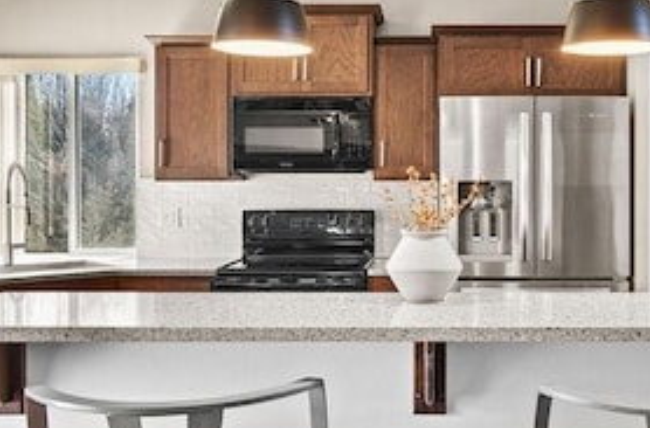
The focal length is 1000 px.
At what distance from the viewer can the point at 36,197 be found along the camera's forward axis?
5.80 meters

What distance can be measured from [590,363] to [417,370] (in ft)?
1.33

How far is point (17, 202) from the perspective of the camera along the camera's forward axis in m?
5.61

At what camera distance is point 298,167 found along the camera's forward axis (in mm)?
5228

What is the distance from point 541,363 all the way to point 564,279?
264cm

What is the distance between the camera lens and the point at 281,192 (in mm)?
5577

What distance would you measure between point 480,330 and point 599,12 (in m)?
0.91

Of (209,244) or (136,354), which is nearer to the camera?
(136,354)

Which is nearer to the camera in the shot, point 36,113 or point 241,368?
point 241,368

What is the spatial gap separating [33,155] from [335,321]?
408 centimetres

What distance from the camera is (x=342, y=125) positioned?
5.20 m

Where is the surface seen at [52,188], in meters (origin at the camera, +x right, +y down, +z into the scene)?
(-1.52, -0.15, 5.80)

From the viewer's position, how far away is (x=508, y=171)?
16.1ft

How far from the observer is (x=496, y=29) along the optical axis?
5.02 meters

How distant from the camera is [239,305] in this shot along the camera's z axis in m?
2.44

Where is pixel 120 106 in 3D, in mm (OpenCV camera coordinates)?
(-1137, -605, 5761)

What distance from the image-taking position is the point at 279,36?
2510 mm

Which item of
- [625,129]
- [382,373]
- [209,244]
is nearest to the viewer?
[382,373]

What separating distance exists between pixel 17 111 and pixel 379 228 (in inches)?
84.0

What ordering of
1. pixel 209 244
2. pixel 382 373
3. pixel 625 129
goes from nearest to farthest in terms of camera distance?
pixel 382 373 < pixel 625 129 < pixel 209 244

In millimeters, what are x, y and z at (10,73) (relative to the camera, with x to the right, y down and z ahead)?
(-1717, -774, 5711)

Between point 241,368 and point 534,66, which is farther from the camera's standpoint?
point 534,66

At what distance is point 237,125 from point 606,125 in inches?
74.0
